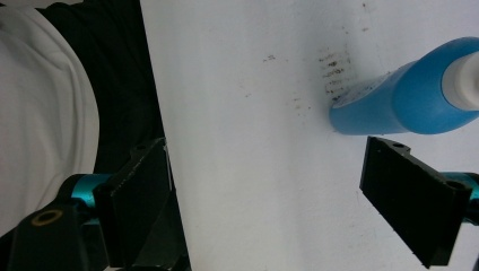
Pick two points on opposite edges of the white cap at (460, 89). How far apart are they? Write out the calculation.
Physical size ≈ 2.8 cm
Edges: (460, 59), (460, 108)
Size in the image = 108 - 59 = 49 px
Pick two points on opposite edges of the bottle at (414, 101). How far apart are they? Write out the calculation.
Physical size ≈ 4.9 cm
Edges: (398, 68), (429, 133)
Size in the image = sqrt((429 - 398)^2 + (133 - 68)^2) = 72 px
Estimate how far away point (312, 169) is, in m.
0.324
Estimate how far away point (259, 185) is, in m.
0.330
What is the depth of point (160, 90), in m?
0.341
